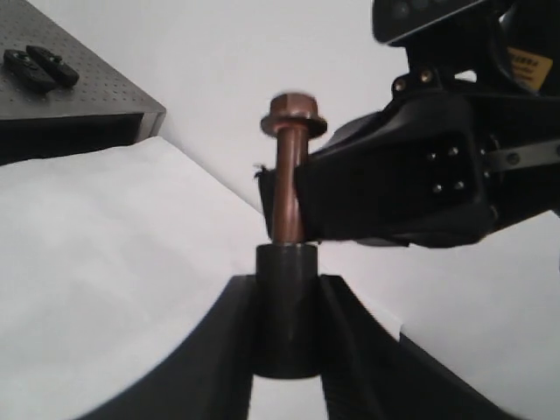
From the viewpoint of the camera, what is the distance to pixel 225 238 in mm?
710

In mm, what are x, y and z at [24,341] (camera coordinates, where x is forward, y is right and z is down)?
(410, -241, 141)

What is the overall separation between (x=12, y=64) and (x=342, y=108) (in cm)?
52.2

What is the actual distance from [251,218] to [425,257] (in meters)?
0.31

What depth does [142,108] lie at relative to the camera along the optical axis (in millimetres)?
827

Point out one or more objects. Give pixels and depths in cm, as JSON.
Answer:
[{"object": "dark sleeve", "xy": [286, 342], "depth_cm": 10.4}, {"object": "bolt", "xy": [293, 167], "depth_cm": 12.7}]

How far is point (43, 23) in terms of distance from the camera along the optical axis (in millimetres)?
912

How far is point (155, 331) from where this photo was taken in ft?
1.62

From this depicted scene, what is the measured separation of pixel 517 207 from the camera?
0.464 feet

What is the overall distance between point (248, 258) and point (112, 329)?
26.8cm

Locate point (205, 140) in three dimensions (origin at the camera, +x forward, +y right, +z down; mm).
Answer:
(856, -150, -101)

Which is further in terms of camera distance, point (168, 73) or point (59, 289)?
point (168, 73)

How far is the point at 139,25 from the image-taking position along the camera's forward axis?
863 millimetres

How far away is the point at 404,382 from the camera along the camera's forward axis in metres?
0.07

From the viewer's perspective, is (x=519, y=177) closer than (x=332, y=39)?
Yes

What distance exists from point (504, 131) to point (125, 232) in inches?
21.51

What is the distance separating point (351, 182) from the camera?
0.14 metres

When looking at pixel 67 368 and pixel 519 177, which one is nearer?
pixel 519 177
